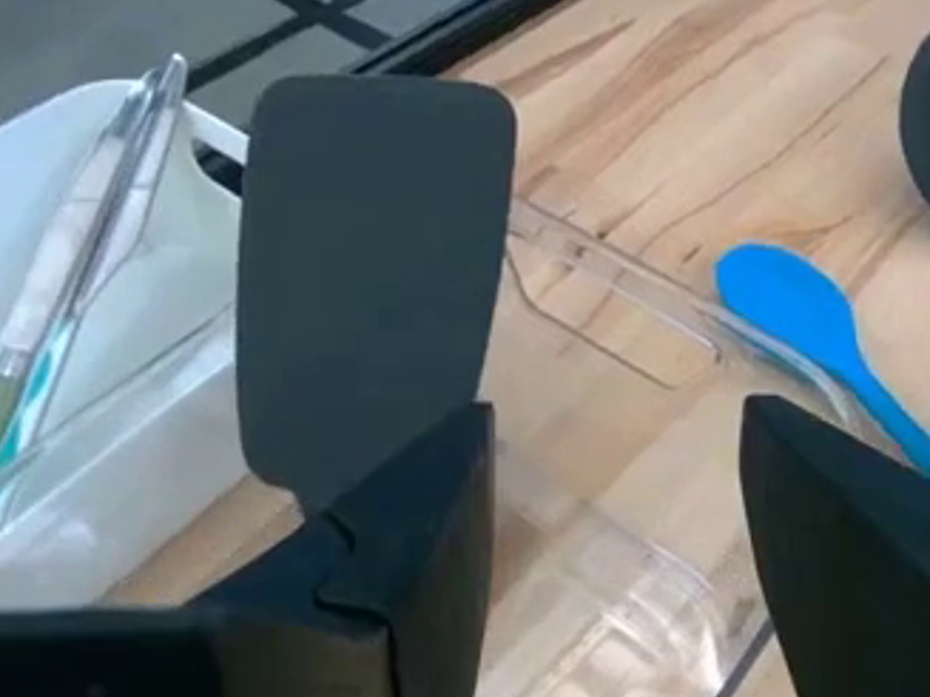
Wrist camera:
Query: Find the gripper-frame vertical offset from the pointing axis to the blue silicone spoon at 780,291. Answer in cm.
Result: Move 7.0 centimeters down.
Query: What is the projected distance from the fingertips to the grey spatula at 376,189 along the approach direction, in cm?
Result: Close to 15.4 centimeters.
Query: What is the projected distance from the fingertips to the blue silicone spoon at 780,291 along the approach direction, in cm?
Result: Close to 23.8 centimeters.
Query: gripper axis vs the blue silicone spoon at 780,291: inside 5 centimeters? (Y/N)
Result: N
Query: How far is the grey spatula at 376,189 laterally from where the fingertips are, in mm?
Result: Estimate: 57 millimeters to the left.
